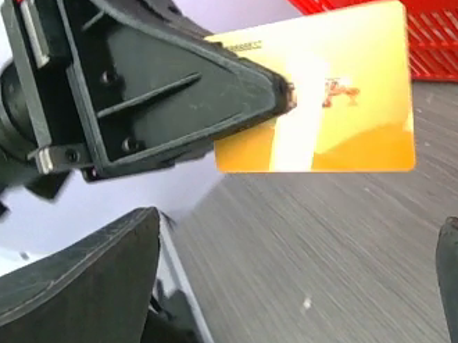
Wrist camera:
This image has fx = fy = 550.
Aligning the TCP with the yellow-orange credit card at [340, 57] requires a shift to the right.
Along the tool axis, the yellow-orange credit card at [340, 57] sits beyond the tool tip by 60 mm.
